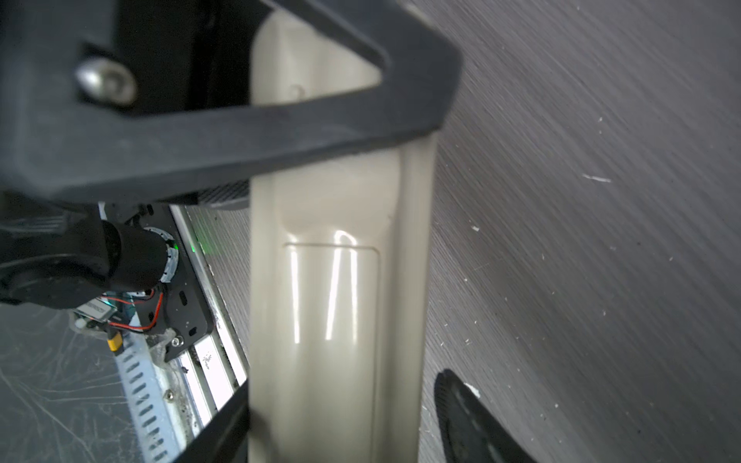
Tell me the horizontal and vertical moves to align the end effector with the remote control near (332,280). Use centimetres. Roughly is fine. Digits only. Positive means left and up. (0, 5)
